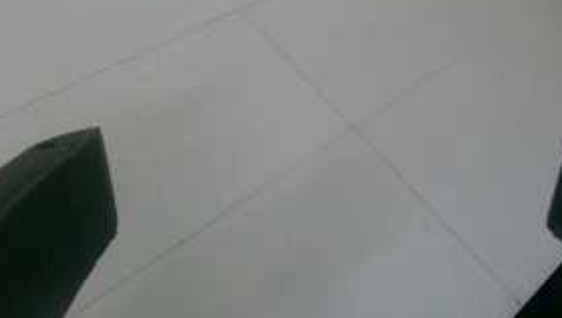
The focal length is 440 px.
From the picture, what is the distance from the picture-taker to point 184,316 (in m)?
0.162

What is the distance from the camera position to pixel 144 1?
0.239 metres

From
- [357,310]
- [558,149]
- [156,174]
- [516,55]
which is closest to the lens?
[357,310]

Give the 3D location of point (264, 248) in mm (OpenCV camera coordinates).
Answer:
(-6, 37, 178)

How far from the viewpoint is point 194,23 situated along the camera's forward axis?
235mm

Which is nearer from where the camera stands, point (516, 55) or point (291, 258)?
point (291, 258)

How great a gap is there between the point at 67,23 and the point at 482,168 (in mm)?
217

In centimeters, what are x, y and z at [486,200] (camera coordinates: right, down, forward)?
(9.7, 2.0, 20.0)

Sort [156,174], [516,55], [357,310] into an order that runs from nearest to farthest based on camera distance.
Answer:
[357,310]
[156,174]
[516,55]

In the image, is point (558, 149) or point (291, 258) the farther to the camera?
point (558, 149)

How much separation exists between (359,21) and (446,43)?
5.1 cm

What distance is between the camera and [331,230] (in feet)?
0.607

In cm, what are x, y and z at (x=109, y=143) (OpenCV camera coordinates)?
(-7.4, -0.6, 19.4)

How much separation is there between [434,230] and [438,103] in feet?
0.236

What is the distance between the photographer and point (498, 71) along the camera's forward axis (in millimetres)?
241

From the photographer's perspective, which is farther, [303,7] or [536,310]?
[303,7]

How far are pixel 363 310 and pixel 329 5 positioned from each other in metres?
0.170

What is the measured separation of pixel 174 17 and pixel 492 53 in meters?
0.178

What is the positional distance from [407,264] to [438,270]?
0.013 meters

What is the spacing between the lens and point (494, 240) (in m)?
0.190

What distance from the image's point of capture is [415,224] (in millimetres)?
190

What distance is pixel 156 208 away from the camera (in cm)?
18.2

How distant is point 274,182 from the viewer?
0.635 feet
